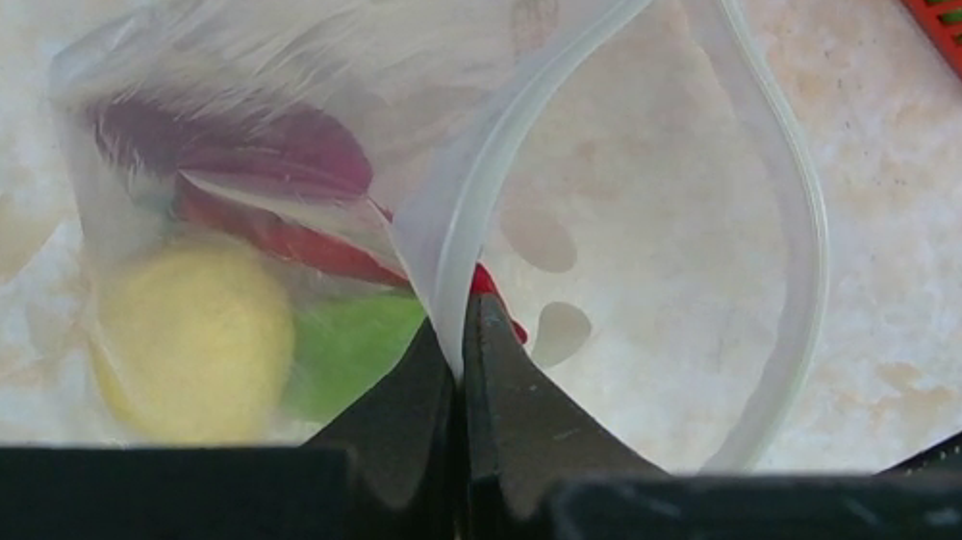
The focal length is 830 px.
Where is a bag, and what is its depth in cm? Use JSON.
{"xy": [605, 200], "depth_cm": 40.9}
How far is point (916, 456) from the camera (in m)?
0.45
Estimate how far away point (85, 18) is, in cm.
35.0
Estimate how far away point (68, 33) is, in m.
0.35
